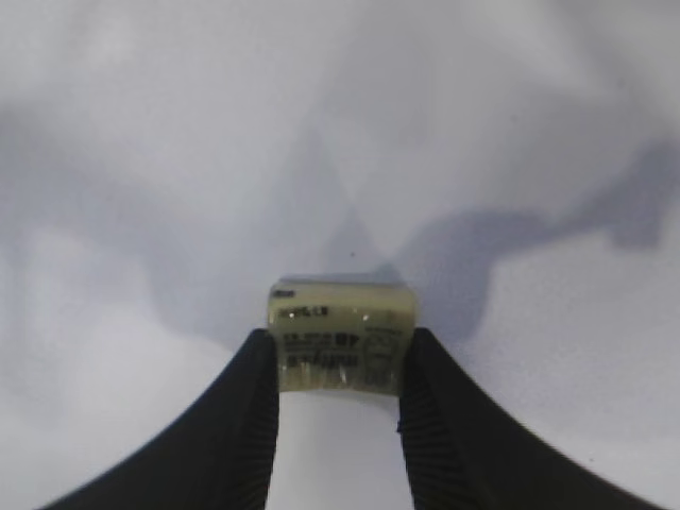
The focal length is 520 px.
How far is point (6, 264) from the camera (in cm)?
12.2
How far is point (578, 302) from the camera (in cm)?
12.1
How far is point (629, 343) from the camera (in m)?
0.12
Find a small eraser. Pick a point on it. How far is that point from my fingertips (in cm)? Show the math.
Where the fingertips would meet: pixel (337, 344), depth ~ 12.1 cm
Small eraser: pixel (343, 335), depth ~ 11.2 cm
Ahead = object depth - fingertip depth = 11.2 - 12.1 = -0.9 cm
Right of the fingertips ~ 0.1 cm
Down from the fingertips ~ -0.4 cm
Total distance = sqrt(ahead**2 + right**2 + down**2) = sqrt((-0.9)**2 + 0.1**2 + (-0.4)**2) = 1.0 cm
